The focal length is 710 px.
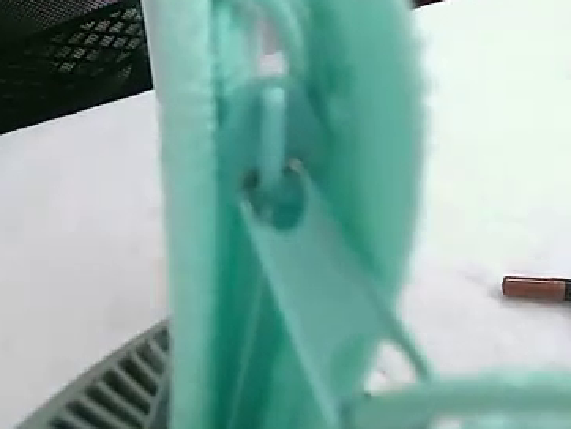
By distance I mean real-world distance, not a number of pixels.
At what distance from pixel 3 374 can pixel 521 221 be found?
0.819ft

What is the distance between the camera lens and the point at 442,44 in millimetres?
496

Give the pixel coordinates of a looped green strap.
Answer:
(488, 409)

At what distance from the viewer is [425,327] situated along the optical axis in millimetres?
310

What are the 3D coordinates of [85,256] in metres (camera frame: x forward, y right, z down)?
(0.348, -0.098, 0.021)

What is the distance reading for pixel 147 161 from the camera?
405 mm

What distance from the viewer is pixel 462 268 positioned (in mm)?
334

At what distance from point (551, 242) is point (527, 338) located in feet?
0.203

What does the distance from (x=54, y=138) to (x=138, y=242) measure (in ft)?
0.376

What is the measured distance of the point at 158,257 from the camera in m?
0.346

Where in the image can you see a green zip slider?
(278, 199)

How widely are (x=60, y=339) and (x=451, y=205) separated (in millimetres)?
201

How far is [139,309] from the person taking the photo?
321mm

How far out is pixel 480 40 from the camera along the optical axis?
498mm

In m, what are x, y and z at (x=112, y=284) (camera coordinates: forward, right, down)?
(0.333, -0.081, 0.033)

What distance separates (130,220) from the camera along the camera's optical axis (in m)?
0.367
